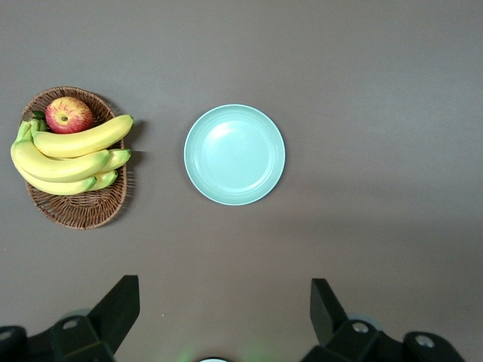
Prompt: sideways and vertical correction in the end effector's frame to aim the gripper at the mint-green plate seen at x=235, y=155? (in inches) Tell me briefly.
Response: The gripper should go 0.3 inches left and 3.2 inches up.

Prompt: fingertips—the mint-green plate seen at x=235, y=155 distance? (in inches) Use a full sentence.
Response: The gap between the jaw tips and the mint-green plate seen at x=235, y=155 is about 17.6 inches.

